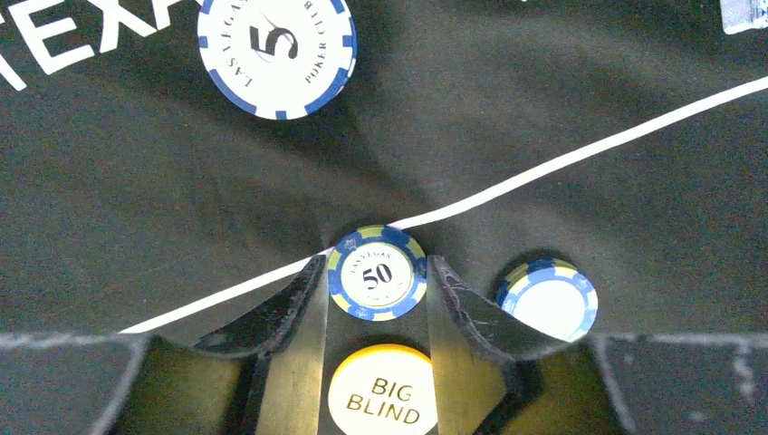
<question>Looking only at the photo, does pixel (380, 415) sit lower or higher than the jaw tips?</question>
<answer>Pixel (380, 415) is lower in the photo.</answer>
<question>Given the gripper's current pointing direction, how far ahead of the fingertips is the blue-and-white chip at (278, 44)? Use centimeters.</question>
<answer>1.9 cm ahead.</answer>
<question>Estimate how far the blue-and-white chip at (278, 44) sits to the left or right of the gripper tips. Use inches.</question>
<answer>Around 1.0 in left.</answer>
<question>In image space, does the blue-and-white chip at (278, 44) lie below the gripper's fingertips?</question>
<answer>No.</answer>
